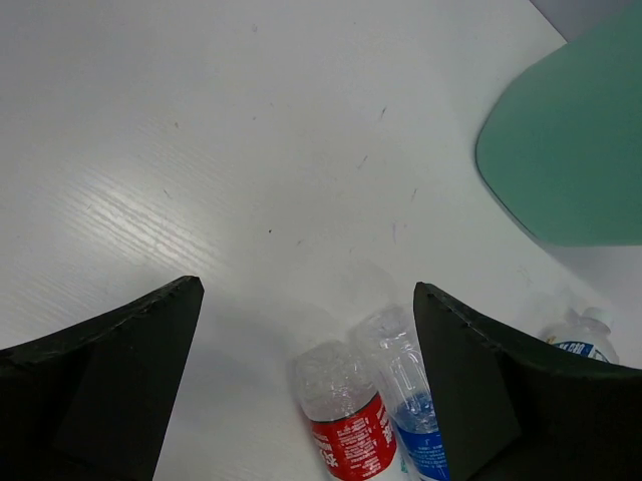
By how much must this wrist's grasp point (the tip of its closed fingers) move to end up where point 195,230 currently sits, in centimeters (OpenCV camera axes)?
(-9.5, -2.7, 16.6)

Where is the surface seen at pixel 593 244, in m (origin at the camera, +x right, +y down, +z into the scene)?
(0.281, 0.000, 0.403)

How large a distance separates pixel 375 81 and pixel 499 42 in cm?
18.7

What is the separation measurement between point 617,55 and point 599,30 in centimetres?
4.5

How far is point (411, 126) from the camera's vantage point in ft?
1.324

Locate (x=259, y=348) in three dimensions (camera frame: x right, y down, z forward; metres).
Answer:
(-0.051, 0.087, 0.328)

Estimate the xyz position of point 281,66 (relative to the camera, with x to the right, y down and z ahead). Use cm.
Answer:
(-3.6, -16.0, 35.4)

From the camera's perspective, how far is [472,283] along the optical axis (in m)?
0.420

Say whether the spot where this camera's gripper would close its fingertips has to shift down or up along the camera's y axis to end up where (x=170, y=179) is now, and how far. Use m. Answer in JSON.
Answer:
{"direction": "up", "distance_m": 0.068}

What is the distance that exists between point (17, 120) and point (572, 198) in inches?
18.04

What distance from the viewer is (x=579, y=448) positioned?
5.7 centimetres

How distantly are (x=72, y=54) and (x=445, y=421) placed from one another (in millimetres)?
343

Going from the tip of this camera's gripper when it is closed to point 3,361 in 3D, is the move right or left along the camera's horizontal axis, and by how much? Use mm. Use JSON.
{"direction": "left", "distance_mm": 51}

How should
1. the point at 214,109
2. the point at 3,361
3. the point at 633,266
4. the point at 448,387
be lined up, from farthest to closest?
the point at 633,266, the point at 214,109, the point at 448,387, the point at 3,361

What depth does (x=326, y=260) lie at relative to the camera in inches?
14.05

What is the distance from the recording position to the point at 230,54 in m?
0.337

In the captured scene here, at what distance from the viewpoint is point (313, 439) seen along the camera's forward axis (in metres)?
0.340

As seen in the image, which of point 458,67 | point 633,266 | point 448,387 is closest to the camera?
point 448,387

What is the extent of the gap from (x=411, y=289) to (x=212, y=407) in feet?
0.692

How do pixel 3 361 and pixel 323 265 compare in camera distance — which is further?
pixel 323 265

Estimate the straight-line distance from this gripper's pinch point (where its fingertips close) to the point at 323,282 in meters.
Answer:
0.206

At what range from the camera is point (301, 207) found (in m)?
0.352

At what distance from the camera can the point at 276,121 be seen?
13.71 inches

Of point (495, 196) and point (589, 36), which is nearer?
point (589, 36)

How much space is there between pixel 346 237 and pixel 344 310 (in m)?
0.066

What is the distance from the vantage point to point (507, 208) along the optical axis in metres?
0.446
